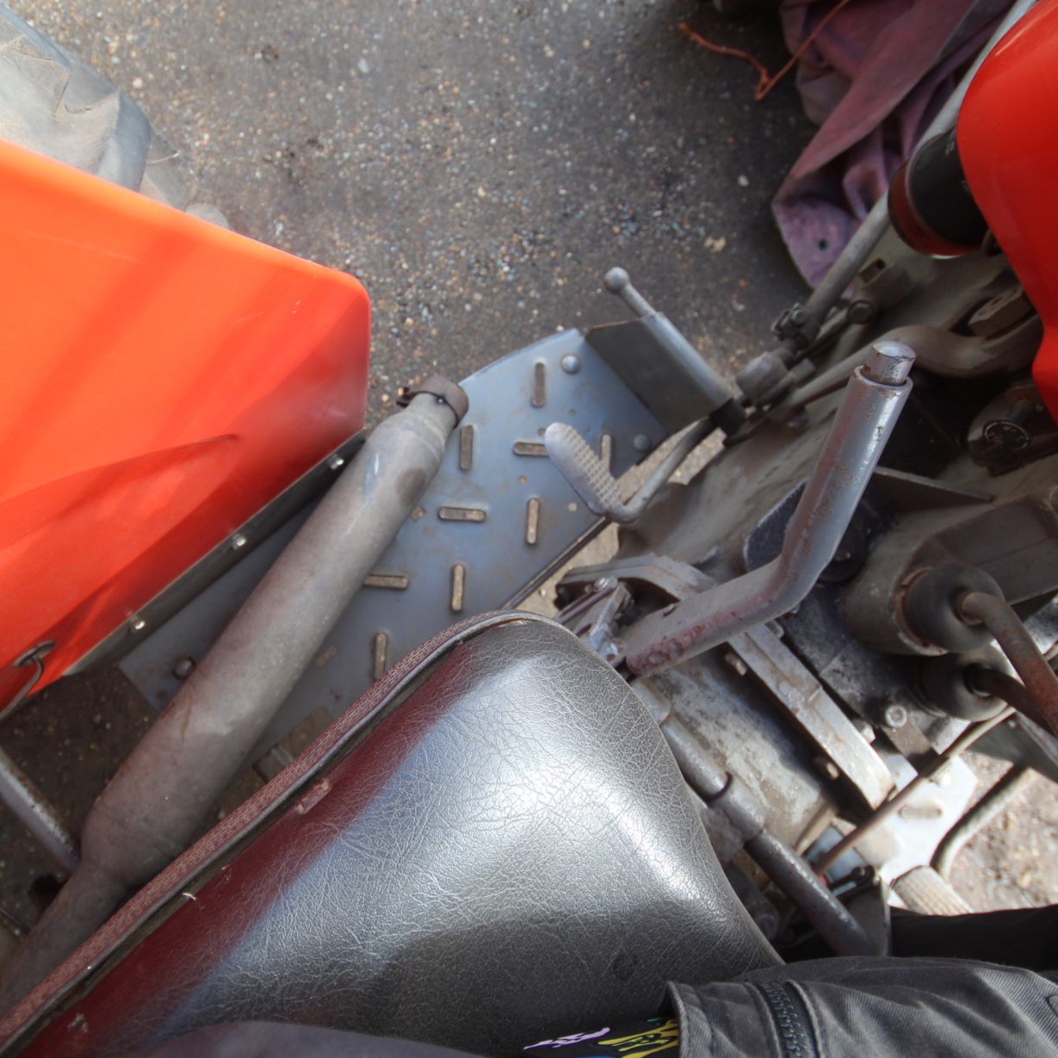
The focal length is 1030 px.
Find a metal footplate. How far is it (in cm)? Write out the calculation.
Position in the image: (442, 535)
Edge pixels: (154, 703), (635, 396)
Apparent size = sqrt((635 - 154)**2 + (703 - 396)**2) = 571 px
Real size ~ 41.5 cm
Depth = focal length * real size / apparent size = 1030 * 41.5 / 571 = 74.9 cm
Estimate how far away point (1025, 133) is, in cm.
46.1
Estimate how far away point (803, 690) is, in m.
0.591
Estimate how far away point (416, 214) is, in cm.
99.3
